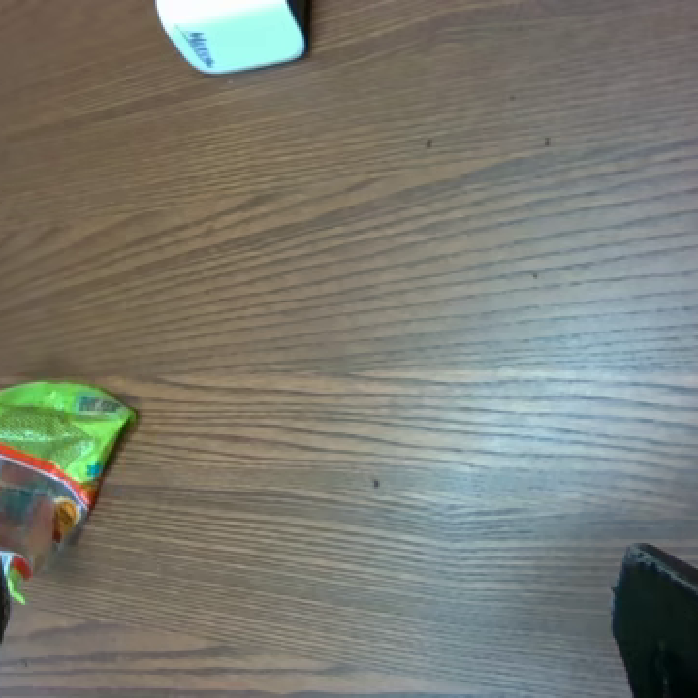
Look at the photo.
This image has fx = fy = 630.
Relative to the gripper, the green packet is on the left.
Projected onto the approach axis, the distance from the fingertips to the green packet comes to 9.9 inches.
